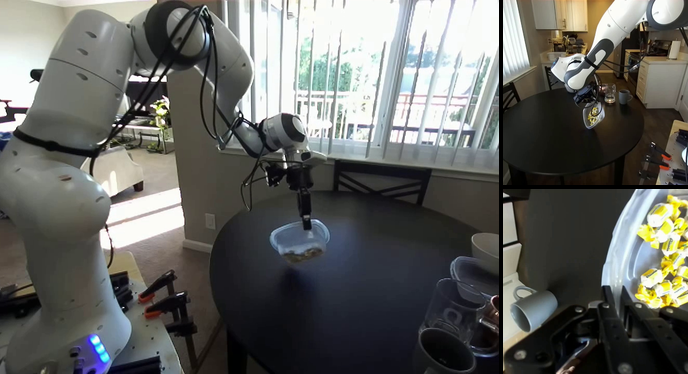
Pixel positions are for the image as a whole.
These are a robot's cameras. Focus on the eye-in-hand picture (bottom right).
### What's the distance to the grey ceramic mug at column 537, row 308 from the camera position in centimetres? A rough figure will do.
48

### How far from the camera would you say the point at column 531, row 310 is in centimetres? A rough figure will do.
46

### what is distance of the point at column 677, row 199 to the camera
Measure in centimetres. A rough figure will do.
20

